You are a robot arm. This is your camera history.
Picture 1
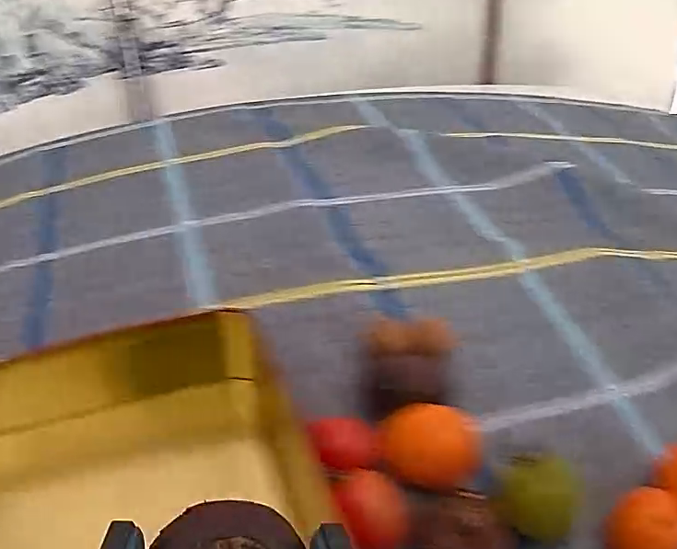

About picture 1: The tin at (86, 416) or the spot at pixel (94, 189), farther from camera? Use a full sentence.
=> Of the tin at (86, 416) and the spot at pixel (94, 189), the one farther from the camera is the spot at pixel (94, 189).
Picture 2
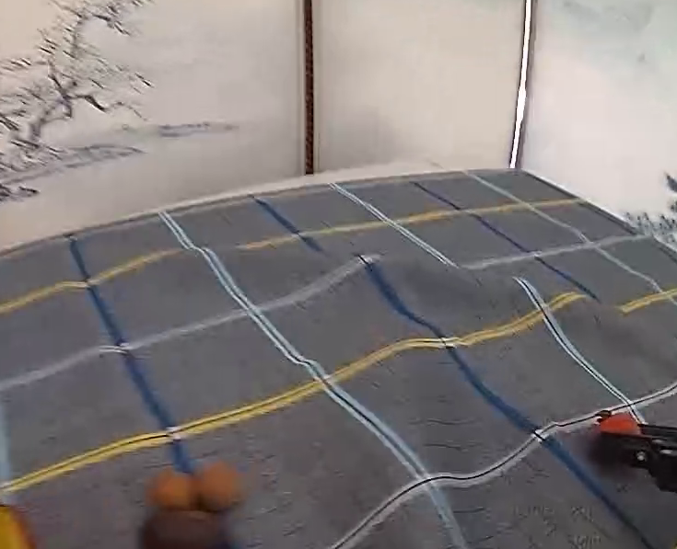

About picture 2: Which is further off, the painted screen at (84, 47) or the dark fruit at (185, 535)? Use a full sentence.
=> For the painted screen at (84, 47) versus the dark fruit at (185, 535), the deeper object is the painted screen.
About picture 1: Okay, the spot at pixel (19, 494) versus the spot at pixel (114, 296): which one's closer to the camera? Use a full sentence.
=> Of the spot at pixel (19, 494) and the spot at pixel (114, 296), the one in front from the camera's view is the spot at pixel (19, 494).
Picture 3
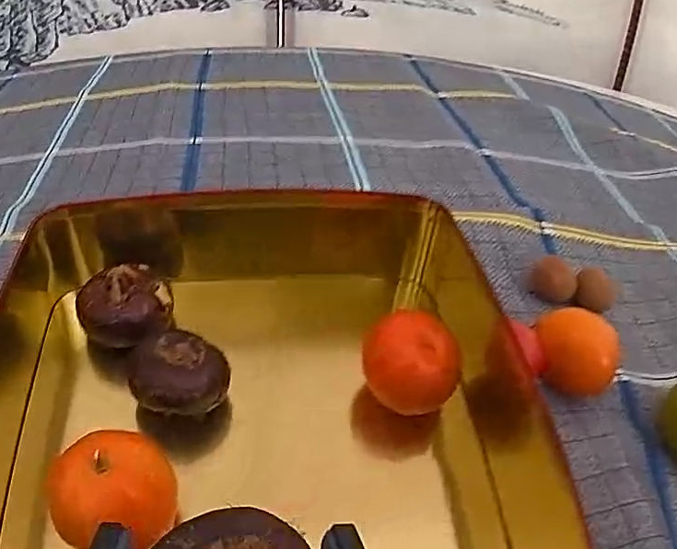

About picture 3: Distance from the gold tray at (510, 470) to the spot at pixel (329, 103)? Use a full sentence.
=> The distance from the spot at pixel (329, 103) to the gold tray at (510, 470) is 34.5 cm.
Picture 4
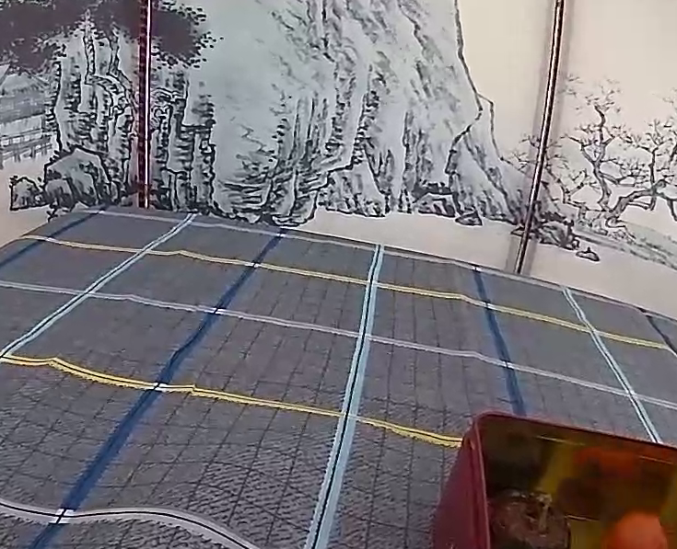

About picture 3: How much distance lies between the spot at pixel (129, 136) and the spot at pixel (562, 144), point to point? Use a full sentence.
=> The estimated distance from the spot at pixel (562, 144) to the spot at pixel (129, 136) is 34.5 cm.
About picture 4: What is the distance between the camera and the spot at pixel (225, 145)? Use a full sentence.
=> From the look of it, the spot at pixel (225, 145) is 68.8 cm from the camera.
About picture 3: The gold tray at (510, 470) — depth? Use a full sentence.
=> The gold tray at (510, 470) lies at roughly 18.0 cm from the camera.
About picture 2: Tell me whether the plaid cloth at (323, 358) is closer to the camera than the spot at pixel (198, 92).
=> Yes
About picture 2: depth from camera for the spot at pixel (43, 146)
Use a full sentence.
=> The distance from the camera to the spot at pixel (43, 146) is 61.8 cm.
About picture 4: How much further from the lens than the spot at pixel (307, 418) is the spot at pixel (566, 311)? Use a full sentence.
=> The range offset of the spot at pixel (566, 311) beyond the spot at pixel (307, 418) is 23.9 cm.
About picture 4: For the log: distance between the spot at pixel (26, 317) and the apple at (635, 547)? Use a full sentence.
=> The distance separating the spot at pixel (26, 317) and the apple at (635, 547) is roughly 38.2 cm.
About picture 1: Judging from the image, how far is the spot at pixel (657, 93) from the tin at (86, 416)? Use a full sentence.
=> The distance of the spot at pixel (657, 93) from the tin at (86, 416) is about 109.7 cm.
